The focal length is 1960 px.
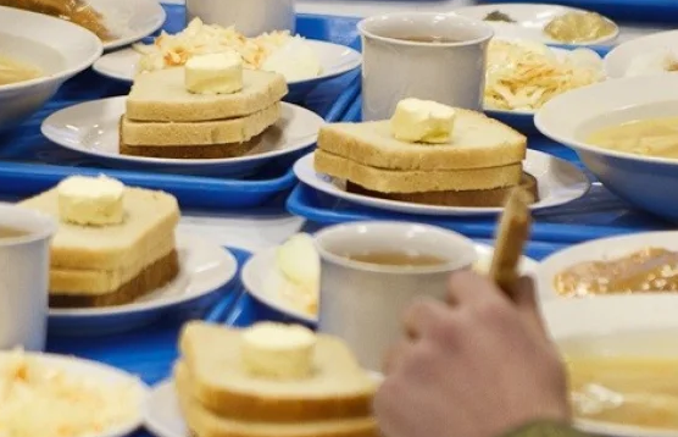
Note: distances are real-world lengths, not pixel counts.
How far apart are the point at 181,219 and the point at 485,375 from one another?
0.74 m

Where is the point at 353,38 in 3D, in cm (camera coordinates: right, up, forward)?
(2, 25, 276)

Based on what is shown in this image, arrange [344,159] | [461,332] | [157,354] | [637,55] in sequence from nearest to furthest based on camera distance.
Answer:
[461,332], [157,354], [344,159], [637,55]

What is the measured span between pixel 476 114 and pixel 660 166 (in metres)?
0.25

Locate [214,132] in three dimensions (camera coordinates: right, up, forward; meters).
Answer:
(-0.14, 0.10, 2.20)

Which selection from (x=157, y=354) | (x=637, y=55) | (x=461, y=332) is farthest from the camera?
(x=637, y=55)

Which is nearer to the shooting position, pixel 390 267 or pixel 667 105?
pixel 390 267

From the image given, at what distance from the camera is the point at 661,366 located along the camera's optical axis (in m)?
1.66

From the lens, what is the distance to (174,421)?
1567 mm

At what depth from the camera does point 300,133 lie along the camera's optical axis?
2.31m

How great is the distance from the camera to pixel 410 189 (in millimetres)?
2090

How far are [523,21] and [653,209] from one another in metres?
0.77

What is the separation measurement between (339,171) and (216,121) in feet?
0.59

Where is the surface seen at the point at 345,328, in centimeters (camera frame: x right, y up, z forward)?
(1, -9, 167)

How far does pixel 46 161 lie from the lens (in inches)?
89.8

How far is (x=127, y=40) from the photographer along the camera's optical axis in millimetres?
2642

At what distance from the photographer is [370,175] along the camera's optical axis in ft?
6.83

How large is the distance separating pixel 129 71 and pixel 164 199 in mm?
642

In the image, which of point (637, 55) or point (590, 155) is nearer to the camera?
point (590, 155)

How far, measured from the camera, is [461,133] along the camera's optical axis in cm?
216

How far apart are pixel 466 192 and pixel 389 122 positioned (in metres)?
0.12

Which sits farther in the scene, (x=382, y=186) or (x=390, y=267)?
(x=382, y=186)

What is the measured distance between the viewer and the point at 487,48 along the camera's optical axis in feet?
7.88
